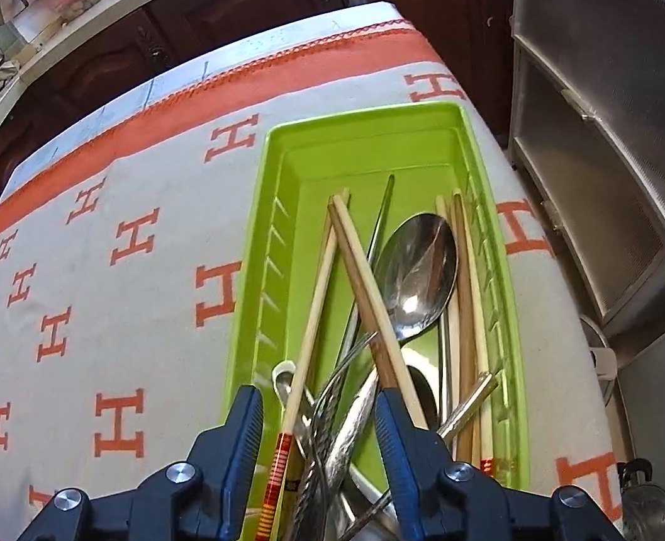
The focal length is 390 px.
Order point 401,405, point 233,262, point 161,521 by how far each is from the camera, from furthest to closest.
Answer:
point 233,262 > point 401,405 > point 161,521

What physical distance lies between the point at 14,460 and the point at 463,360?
344 mm

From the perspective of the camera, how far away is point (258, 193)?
0.199 meters

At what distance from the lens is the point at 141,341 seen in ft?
0.752

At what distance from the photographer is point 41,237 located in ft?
1.104

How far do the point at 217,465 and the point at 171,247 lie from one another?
0.215m

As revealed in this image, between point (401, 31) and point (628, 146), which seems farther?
point (628, 146)

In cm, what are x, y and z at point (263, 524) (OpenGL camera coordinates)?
(-2.7, -10.2, -12.9)

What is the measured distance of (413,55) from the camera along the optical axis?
0.315 m

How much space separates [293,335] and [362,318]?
0.041 meters

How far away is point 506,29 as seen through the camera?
0.715m

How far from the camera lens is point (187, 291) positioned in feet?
0.783

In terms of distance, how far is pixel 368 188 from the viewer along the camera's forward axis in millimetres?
239

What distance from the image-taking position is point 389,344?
16.7cm

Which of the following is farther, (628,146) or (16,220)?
(628,146)

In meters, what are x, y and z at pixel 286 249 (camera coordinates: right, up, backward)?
(-0.026, 0.012, -0.220)

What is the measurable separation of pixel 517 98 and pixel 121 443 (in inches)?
39.72

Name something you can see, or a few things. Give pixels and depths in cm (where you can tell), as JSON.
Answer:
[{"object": "slim brass-handled utensil", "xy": [477, 389], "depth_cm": 14.5}, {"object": "lime green tray", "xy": [266, 225], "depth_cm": 20.1}, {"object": "large spoon", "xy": [418, 269], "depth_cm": 18.2}, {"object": "grey cabinet", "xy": [634, 125]}, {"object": "floor pot", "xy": [653, 529]}]
